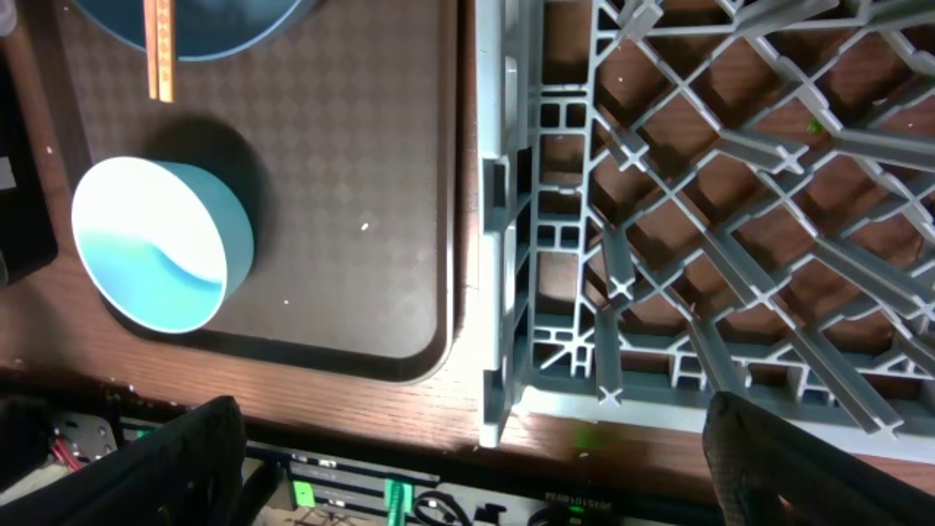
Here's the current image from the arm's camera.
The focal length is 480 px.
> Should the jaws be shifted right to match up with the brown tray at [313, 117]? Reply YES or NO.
NO
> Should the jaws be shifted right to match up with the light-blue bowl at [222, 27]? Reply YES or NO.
NO
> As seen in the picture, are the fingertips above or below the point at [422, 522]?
above
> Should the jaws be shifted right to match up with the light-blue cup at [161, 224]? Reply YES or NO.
NO
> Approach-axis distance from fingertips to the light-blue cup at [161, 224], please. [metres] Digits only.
0.255
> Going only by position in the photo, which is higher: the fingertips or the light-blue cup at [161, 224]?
the light-blue cup at [161, 224]
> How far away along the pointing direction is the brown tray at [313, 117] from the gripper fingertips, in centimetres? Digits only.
23.7
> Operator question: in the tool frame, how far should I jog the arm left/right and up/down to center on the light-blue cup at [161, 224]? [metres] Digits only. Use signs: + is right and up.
(-0.225, -0.049)
